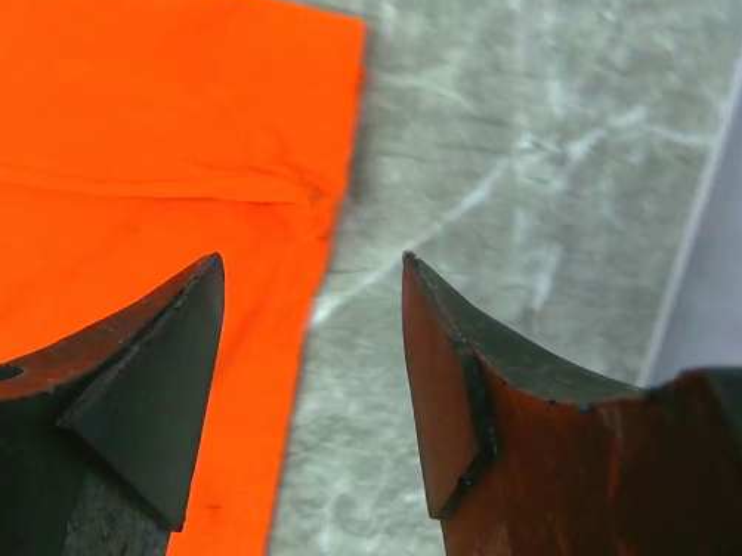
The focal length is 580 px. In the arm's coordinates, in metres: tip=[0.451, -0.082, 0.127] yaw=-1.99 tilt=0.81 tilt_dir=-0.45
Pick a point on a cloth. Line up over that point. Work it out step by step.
Cloth: at (71, 127)
Where the gripper would land: (313, 223)
Error right in the image ≈ -0.106 m
Error up in the image ≈ 0.042 m
Image right, in the arm's axes = (cos(yaw), sin(yaw)) = (cos(-1.99), sin(-1.99)) = (-0.407, -0.913)
Image up, in the arm's axes = (-sin(yaw), cos(yaw)) = (0.913, -0.407)
Move = error right × image right + error up × image up = -0.106 × (-0.407, -0.913) + 0.042 × (0.913, -0.407) = (0.081, 0.080) m
Target = tip + move = (0.451, -0.082) + (0.081, 0.080) = (0.532, -0.002) m
Distance to move = √(0.081² + 0.080²) = 0.114 m
Already lined up (within 0.02 m)? 0.114 ≥ 0.02, so no
